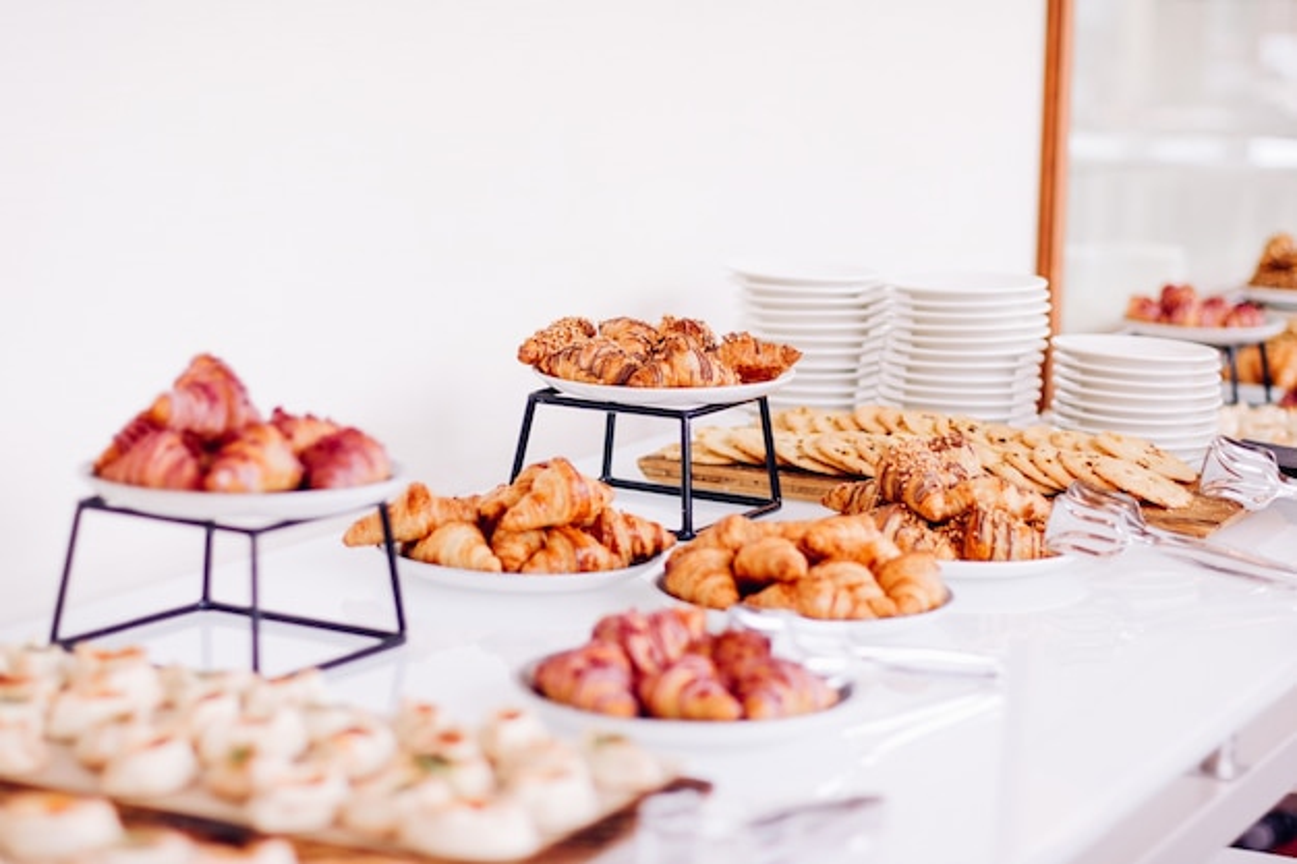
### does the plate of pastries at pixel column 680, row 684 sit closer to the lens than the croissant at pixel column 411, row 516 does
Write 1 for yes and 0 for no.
1

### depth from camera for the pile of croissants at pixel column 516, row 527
~7.7 feet

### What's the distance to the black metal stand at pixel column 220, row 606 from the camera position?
~7.3 feet

